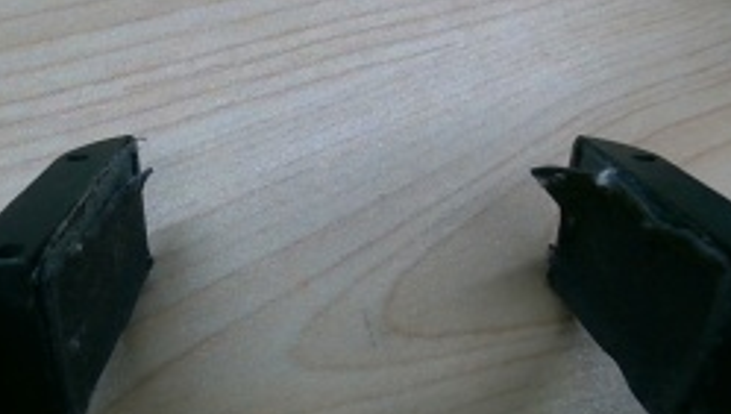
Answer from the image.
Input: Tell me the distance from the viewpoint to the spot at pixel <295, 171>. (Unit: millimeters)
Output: approximately 111 mm
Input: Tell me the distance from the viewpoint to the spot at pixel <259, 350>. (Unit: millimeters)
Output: approximately 97 mm
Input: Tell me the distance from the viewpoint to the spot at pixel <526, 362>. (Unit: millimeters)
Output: approximately 101 mm
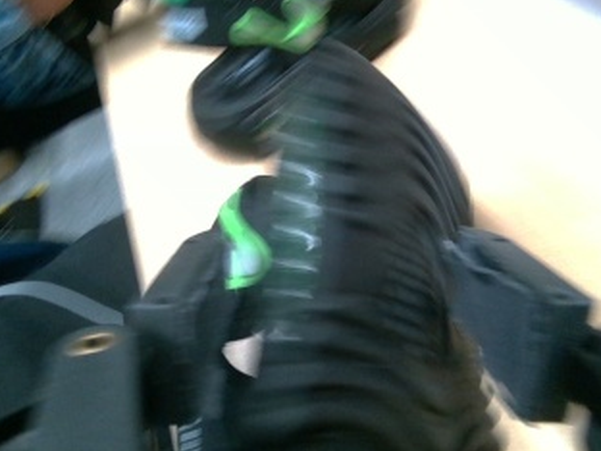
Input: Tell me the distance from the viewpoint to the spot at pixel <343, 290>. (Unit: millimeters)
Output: approximately 83 mm
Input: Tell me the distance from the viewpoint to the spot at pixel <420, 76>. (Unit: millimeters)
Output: approximately 239 mm
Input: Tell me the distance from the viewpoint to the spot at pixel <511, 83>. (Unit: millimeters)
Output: approximately 213 mm
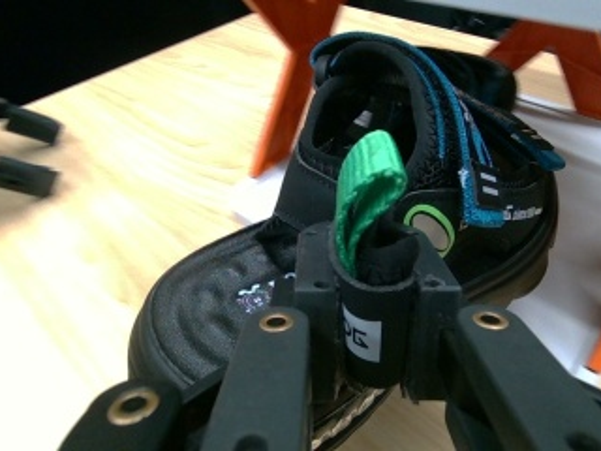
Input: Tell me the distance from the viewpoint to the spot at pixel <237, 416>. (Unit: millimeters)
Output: approximately 49 mm
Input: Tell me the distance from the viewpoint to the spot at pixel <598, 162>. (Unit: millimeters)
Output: approximately 282 mm
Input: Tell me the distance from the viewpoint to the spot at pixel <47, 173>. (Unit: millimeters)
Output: approximately 322 mm
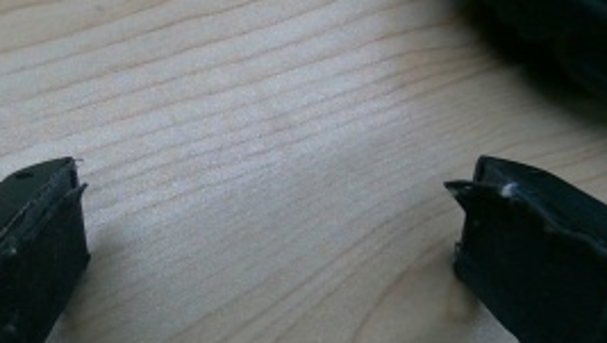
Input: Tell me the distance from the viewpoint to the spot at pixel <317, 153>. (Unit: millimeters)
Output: approximately 114 mm
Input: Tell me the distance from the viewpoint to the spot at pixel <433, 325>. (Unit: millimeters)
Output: approximately 98 mm
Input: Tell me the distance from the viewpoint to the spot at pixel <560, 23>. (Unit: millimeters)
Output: approximately 116 mm
